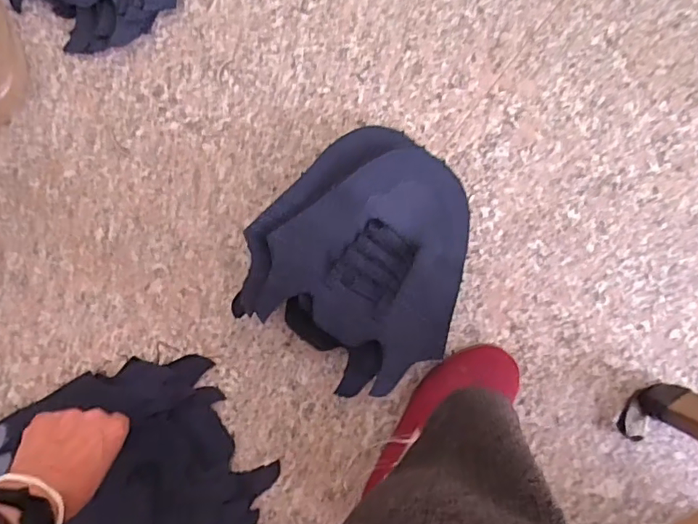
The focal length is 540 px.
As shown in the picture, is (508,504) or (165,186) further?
(165,186)

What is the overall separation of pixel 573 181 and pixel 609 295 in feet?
0.448

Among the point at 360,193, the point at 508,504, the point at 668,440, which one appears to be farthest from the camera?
the point at 668,440

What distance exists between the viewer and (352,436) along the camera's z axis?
60.8 centimetres

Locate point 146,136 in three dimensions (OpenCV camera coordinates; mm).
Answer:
(-231, -143, 619)

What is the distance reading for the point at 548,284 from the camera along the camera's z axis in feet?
2.038

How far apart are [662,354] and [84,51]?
29.37 inches

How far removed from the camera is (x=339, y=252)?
1.815ft

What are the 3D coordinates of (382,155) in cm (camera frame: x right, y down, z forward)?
(3.6, -11.3, 57.6)

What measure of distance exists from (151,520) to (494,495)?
17.29 inches

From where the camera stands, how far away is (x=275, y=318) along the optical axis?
2.006 feet

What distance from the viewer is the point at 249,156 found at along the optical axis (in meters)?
0.621

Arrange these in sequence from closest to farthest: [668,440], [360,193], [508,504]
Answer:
[508,504], [360,193], [668,440]

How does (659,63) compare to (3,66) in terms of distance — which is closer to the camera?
(3,66)

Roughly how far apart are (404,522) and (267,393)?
0.380 metres

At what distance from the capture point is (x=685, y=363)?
62.0cm

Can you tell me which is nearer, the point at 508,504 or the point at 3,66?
the point at 508,504

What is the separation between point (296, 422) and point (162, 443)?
14.5 centimetres

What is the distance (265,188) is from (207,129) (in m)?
0.096

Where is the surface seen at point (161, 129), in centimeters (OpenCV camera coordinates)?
(-21.5, -15.2, 62.0)

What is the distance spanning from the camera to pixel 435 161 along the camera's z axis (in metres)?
0.597

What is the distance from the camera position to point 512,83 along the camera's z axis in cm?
63.1

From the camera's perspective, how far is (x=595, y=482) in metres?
0.612
